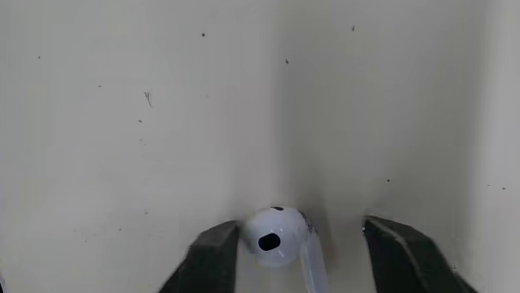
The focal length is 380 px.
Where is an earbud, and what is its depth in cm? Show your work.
Position in the image: (277, 235)
Edge pixels: (272, 267), (317, 234)
Apparent span = √((317 − 272)² + (267 − 234)²) = 56 px
Physical span ≈ 1.5 cm
Distance from the camera = focal length × physical span / apparent span = 380 × 1.5 / 56 = 10.2 cm
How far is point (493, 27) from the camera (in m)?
0.085
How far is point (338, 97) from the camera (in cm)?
9.2
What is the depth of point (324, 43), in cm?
8.7
